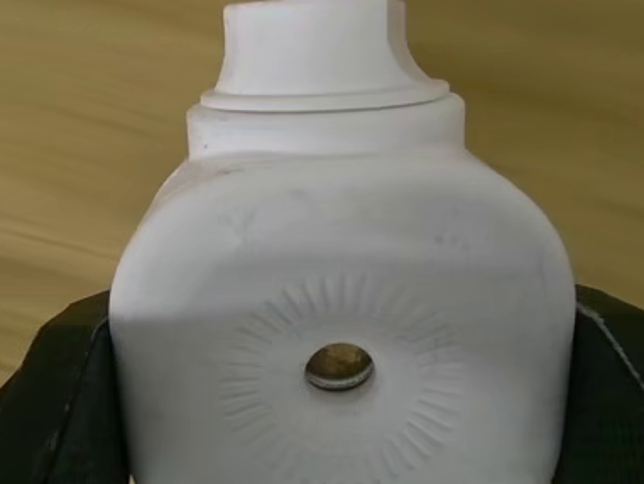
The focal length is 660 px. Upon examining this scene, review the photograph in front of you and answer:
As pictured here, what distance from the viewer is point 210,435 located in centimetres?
8.2

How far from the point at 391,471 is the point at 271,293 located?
29 millimetres

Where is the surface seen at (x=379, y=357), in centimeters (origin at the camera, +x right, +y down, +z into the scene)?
(0.7, 1.4, 8.1)

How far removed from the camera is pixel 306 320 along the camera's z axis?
79 millimetres

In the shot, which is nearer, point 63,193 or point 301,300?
point 301,300

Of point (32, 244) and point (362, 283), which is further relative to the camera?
point (32, 244)

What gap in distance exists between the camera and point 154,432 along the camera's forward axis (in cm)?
8.2

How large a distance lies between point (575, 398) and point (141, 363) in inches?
2.13

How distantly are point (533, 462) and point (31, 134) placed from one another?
0.133m

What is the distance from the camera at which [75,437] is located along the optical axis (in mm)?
67

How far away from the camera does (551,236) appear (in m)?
0.081

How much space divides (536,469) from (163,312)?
0.051 metres

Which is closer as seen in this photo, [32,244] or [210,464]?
[210,464]

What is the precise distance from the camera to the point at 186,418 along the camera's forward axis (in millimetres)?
81

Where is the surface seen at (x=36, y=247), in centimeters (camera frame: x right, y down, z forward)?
(-7.2, 0.2, 16.3)

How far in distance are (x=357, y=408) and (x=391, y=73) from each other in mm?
42

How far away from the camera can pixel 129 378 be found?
81 millimetres

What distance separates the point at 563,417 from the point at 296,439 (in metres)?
0.035

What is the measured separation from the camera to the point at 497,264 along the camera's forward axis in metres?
0.077

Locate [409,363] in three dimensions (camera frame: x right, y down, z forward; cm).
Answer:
(1.0, 1.5, 8.1)

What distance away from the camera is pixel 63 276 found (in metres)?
0.163
